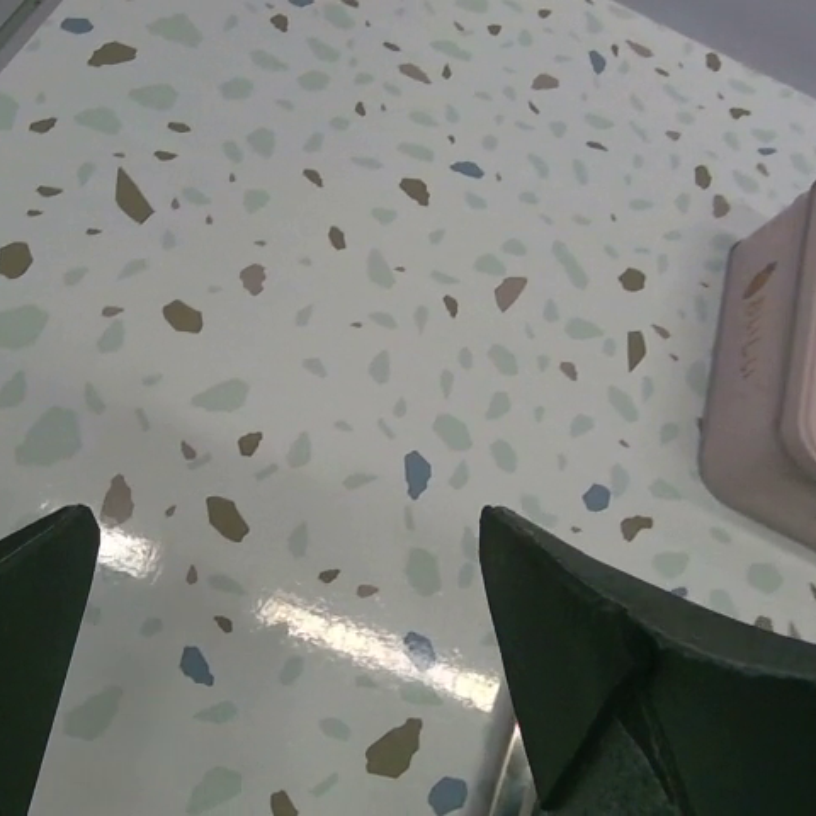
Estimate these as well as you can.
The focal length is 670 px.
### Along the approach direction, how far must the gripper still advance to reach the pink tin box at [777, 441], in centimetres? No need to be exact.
About 10cm

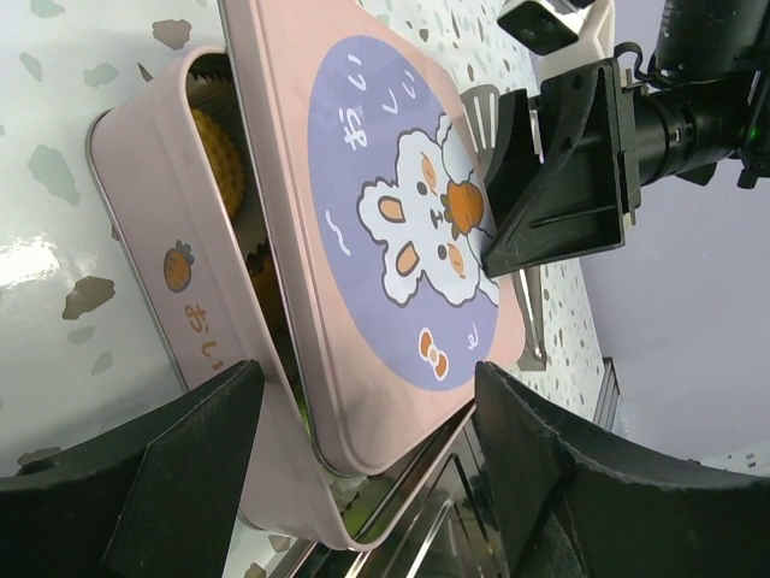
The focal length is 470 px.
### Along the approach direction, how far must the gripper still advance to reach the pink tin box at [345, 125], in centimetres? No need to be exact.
About 8cm

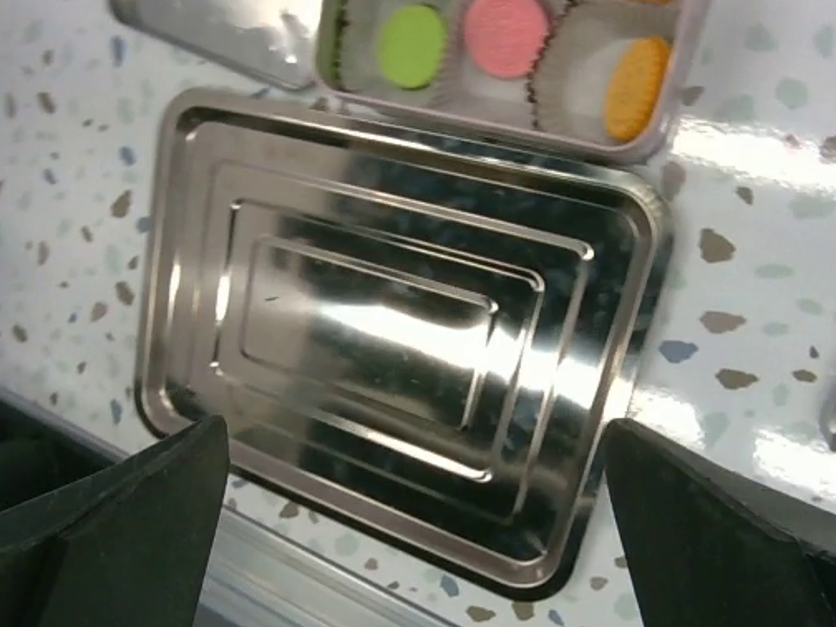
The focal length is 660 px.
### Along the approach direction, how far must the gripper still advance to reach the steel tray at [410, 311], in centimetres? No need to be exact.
About 20cm

